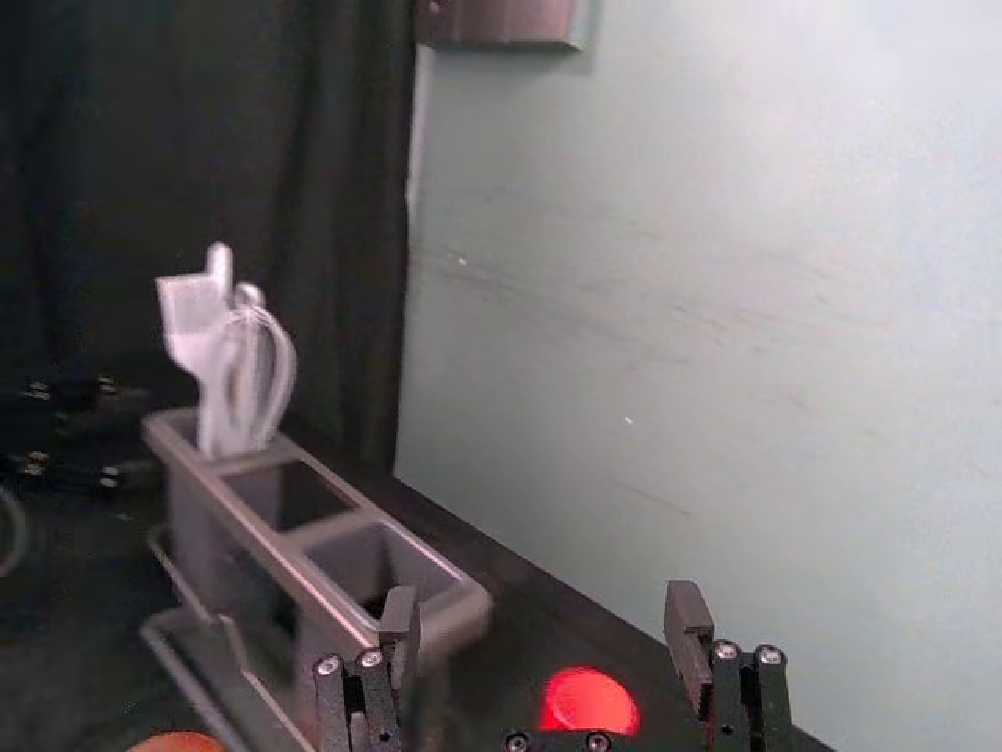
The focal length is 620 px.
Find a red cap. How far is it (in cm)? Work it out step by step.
Pixel: (583, 701)
Endpoints: (543, 697), (634, 703)
Size in the image = √((634 - 543)² + (703 - 697)²) = 91 px
Real size ≈ 3.1 cm
Distance = focal length · real size / size in the image = 620 · 3.1 / 91 = 21.1 cm
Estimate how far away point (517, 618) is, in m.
0.492
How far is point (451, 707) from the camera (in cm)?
40.8
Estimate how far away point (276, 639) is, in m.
0.412
